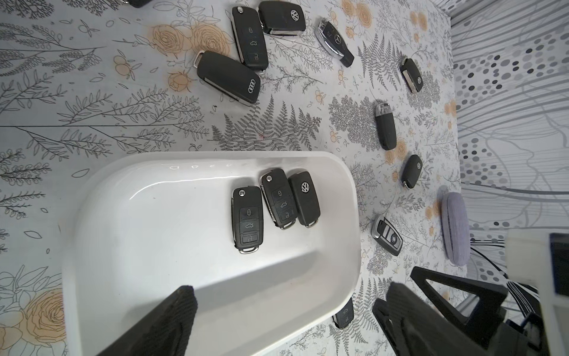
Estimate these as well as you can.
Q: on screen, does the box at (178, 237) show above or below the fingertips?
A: Above.
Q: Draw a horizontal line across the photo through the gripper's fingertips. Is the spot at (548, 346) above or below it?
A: Below.
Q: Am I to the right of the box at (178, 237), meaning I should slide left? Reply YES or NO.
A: YES.
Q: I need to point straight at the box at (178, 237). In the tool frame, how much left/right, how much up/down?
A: Left 10.8 cm, down 4.9 cm.
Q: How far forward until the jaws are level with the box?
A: 9.0 cm.
